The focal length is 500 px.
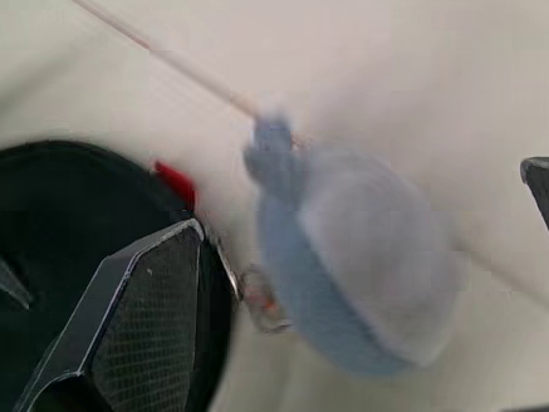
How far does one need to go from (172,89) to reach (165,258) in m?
0.18

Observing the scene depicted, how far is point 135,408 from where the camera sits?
7.0 cm

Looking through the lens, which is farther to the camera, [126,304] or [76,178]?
[76,178]

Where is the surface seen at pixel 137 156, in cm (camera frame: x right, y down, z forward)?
(-6.3, -2.3, 23.3)

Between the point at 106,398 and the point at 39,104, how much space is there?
212 mm

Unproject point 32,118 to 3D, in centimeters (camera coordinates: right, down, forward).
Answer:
(-11.3, -4.1, 23.8)

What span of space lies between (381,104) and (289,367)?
150 mm

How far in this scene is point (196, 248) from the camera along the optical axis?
110 millimetres

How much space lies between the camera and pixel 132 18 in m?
0.28

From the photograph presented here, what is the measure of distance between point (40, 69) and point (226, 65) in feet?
0.31

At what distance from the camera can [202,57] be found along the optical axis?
0.27 meters

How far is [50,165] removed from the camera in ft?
0.74

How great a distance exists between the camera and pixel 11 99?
0.24m

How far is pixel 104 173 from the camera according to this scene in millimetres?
225

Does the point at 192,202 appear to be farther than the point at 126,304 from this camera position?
Yes

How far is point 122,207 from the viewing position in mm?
218

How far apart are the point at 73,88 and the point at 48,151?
40 millimetres

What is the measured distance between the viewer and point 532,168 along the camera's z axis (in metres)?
0.10

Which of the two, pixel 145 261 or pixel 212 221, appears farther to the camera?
pixel 212 221

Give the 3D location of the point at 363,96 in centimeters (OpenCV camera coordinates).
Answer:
(4.9, -6.0, 26.8)

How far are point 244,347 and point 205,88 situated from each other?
13.6cm
